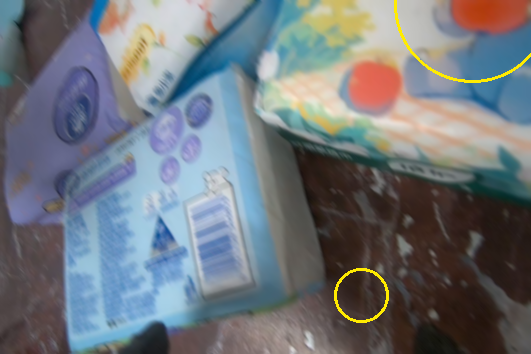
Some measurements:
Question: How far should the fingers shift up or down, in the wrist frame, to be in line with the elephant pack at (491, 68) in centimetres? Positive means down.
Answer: -8.2

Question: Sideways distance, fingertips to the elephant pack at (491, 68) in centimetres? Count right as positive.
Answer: 5.2

